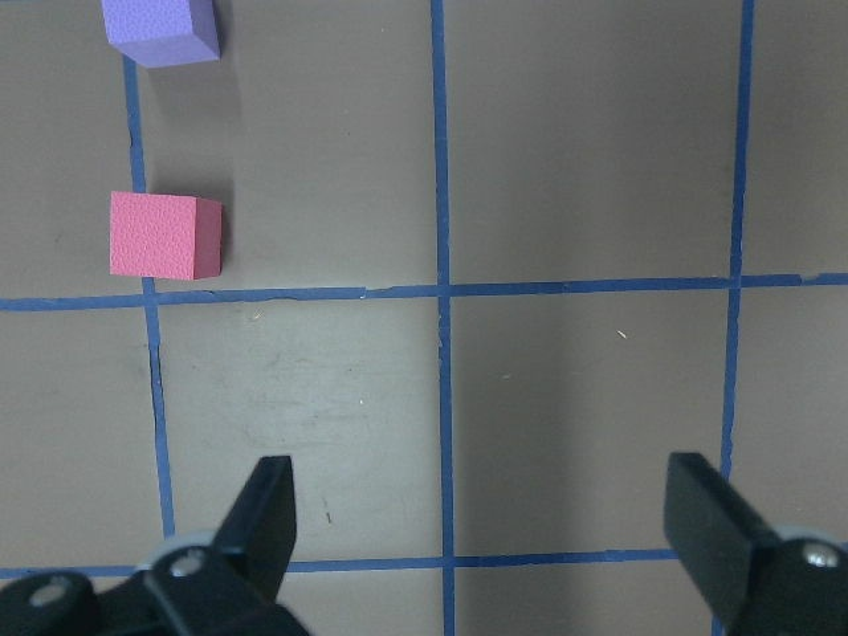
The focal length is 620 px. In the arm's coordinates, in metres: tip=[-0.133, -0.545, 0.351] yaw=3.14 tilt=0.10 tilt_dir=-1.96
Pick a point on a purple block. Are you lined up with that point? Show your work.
Purple block: at (154, 32)
Going straight down, the gripper lands at: (443, 312)
Offset right in the image ~ -0.194 m
Offset up in the image ~ 0.203 m
Image right, in the arm's axes = (cos(yaw), sin(yaw)) = (cos(3.14), sin(3.14)) = (-1.000, 0.002)
Image up, in the arm's axes = (-sin(yaw), cos(yaw)) = (-0.002, -1.000)
Move = offset right * image right + offset up * image up = -0.194 * (-1.000, 0.002) + 0.203 * (-0.002, -1.000) = (0.194, -0.203) m
Goal = tip + move = (-0.133, -0.545) + (0.194, -0.203) = (0.061, -0.748) m
Length of the move = sqrt(0.194**2 + (-0.203)**2) = 0.281 m
Lined up (within 0.02 m)? 0.281 >= 0.02, so no
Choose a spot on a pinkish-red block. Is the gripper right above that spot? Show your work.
Pinkish-red block: at (163, 235)
Going straight down, the gripper lands at: (443, 312)
Offset right in the image ~ -0.200 m
Offset up in the image ~ 0.067 m
Image right, in the arm's axes = (cos(yaw), sin(yaw)) = (cos(3.14), sin(3.14)) = (-1.000, 0.002)
Image up, in the arm's axes = (-sin(yaw), cos(yaw)) = (-0.002, -1.000)
Move = offset right * image right + offset up * image up = -0.200 * (-1.000, 0.002) + 0.067 * (-0.002, -1.000) = (0.200, -0.067) m
Goal = tip + move = (-0.133, -0.545) + (0.200, -0.067) = (0.067, -0.612) m
Length of the move = sqrt(0.200**2 + (-0.067)**2) = 0.211 m
Lined up (within 0.02 m)? 0.211 >= 0.02, so no
